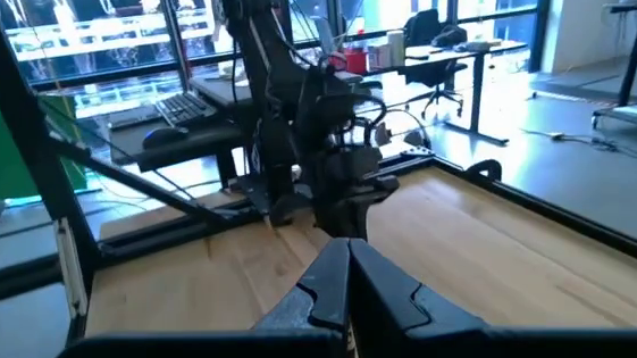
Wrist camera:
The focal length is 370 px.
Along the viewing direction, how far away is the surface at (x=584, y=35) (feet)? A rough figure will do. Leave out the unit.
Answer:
16
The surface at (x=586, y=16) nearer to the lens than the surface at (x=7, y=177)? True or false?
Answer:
False.
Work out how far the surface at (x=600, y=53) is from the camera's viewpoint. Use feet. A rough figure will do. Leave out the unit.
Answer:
16
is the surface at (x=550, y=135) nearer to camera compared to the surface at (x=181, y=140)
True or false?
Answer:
False.
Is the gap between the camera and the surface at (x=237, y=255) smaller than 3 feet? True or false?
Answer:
True.
